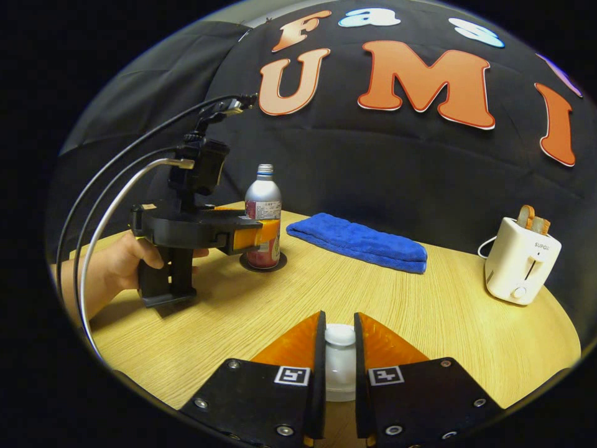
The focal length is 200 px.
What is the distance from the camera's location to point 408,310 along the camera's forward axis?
243 millimetres

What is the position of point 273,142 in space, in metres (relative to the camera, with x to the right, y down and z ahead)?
(-0.098, -0.317, 0.643)

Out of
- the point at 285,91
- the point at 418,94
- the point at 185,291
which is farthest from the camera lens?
the point at 285,91

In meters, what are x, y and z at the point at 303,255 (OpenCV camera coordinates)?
(0.009, 0.076, 0.423)

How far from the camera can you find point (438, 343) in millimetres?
165

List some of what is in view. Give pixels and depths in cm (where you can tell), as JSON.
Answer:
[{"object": "wooden table", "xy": [435, 311], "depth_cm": 23.2}, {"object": "teacup lid", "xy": [340, 361], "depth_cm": 8.5}, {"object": "folded blue towel", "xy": [360, 241], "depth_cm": 45.0}, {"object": "white toaster", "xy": [519, 261]}]

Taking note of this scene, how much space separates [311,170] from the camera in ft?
2.02

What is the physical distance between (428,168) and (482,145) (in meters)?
0.18

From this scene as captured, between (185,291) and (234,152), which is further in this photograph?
(234,152)

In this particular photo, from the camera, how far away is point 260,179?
29.3cm

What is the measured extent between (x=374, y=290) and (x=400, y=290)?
0.164ft

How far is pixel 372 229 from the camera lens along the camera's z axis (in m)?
0.53

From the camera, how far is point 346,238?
47.9 cm

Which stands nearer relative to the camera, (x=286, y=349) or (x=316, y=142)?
(x=286, y=349)

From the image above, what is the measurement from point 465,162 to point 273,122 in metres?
0.61

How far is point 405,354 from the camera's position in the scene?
75 mm

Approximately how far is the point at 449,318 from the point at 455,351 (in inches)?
3.06

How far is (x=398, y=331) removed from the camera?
202 mm
